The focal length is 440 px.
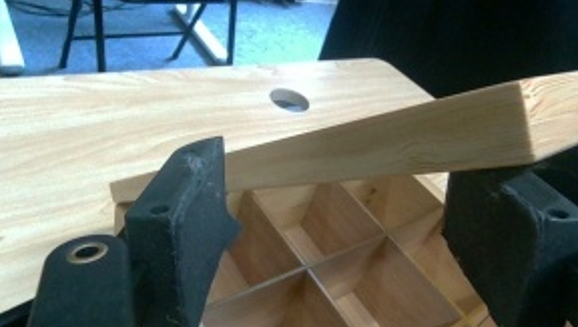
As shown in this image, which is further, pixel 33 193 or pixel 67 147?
pixel 67 147

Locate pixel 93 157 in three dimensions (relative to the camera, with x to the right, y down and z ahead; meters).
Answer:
(-0.165, -0.005, 0.369)

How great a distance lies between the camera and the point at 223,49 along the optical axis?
1759 mm

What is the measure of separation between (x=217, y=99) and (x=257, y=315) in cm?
29.2

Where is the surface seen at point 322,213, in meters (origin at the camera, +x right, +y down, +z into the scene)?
(0.026, 0.038, 0.336)

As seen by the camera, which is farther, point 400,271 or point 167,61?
point 167,61

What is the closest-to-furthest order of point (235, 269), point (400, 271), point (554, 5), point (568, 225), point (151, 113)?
point (568, 225), point (400, 271), point (235, 269), point (151, 113), point (554, 5)

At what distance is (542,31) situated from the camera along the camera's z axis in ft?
4.00

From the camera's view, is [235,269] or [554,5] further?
[554,5]

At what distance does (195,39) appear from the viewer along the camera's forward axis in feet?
5.95

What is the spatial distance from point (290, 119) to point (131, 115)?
0.17 m

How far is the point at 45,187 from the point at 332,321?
239 mm

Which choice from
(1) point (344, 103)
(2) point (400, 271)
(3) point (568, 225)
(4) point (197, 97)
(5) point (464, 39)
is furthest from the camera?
(5) point (464, 39)

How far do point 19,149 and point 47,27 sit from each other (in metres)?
1.56

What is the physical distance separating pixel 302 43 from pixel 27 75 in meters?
1.19

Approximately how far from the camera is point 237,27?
206.3cm

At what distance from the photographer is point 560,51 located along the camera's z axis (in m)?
1.19

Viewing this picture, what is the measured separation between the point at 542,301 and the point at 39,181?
352 mm

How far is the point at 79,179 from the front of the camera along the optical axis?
0.35m

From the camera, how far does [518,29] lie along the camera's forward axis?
1.28m

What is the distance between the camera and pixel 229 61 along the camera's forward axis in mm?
1467

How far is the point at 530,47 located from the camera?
4.114ft

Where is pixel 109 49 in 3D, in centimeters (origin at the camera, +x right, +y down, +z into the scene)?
(-66.7, -42.6, 162.3)
